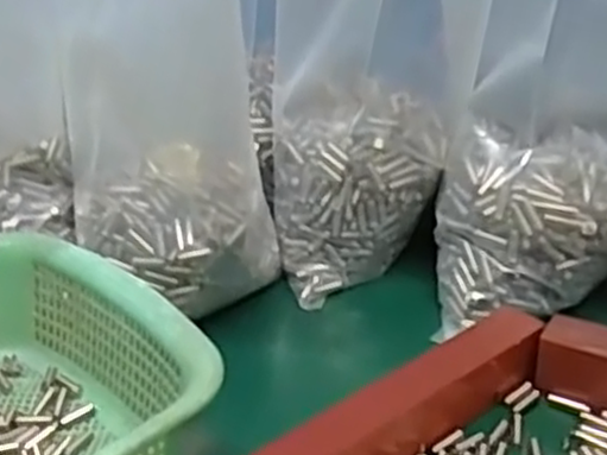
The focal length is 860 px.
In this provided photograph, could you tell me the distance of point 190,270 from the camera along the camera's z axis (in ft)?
1.640

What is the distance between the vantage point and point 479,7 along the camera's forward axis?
1.618 feet

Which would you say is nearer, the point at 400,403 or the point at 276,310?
the point at 400,403

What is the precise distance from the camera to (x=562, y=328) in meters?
0.466

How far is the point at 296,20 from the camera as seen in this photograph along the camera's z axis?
56.4 centimetres

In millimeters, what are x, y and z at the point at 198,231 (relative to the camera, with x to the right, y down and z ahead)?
(-61, 2, 499)

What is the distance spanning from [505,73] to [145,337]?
251 millimetres

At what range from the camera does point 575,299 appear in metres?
0.528

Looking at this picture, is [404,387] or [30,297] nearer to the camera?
[404,387]

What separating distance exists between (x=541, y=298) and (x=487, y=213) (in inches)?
2.39

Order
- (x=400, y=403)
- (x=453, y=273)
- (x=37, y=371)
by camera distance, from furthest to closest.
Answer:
(x=453, y=273), (x=37, y=371), (x=400, y=403)

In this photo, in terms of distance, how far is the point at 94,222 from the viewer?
0.507 m

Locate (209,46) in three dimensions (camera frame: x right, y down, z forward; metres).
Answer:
(-0.056, -0.108, 0.514)

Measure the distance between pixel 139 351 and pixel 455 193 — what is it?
0.712 feet

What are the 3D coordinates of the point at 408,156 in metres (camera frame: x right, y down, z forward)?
(0.064, -0.044, 0.548)

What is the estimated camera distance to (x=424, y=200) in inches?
22.28

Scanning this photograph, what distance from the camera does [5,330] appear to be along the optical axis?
0.507 m

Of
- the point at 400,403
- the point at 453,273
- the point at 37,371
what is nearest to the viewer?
the point at 400,403

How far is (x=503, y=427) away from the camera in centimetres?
45.6

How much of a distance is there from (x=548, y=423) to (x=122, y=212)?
26.0 centimetres

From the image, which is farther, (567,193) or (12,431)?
(567,193)

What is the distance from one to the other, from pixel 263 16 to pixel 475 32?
0.485 ft
